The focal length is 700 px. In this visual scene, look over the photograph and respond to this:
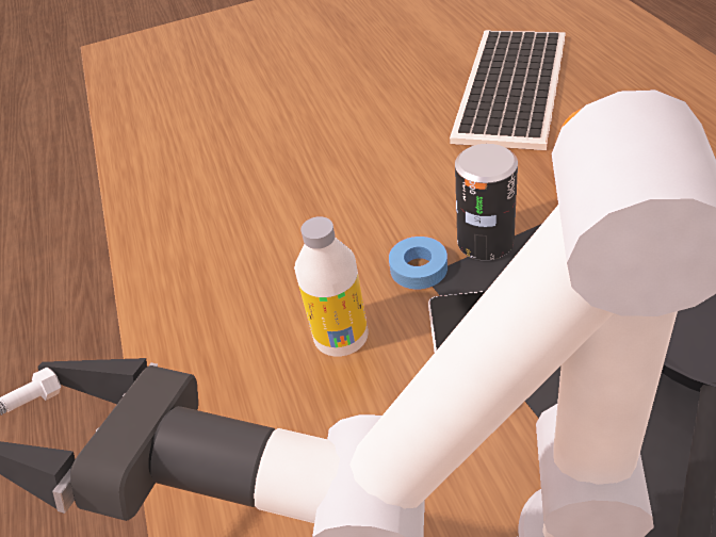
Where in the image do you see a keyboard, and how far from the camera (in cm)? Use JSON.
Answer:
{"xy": [510, 91], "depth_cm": 101.6}

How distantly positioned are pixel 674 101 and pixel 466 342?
0.482ft

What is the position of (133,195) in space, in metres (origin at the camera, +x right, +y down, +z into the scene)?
(-0.312, -0.101, 0.979)

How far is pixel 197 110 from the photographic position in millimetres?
1116

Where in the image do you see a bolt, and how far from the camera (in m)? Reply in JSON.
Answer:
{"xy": [38, 387], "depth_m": 0.505}

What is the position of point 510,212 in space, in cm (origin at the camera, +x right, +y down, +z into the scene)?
(16.7, -6.1, 76.3)

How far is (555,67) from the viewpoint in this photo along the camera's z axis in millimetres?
1051

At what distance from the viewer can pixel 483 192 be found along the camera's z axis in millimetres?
730

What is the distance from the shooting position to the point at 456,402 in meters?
0.361

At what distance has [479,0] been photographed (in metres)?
1.262

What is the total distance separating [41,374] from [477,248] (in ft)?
1.545

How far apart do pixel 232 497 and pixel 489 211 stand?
42.7 cm

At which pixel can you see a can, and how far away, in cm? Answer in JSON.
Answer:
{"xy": [486, 200], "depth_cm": 73.8}

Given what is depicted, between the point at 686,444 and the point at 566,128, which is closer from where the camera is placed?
the point at 566,128

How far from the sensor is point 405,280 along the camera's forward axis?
784 millimetres

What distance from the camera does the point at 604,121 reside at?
0.990 feet

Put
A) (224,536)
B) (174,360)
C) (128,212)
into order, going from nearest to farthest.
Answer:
(224,536), (174,360), (128,212)

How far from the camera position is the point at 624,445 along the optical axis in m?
0.403

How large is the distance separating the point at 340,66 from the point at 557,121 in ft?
1.245

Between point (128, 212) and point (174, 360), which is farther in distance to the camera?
point (128, 212)
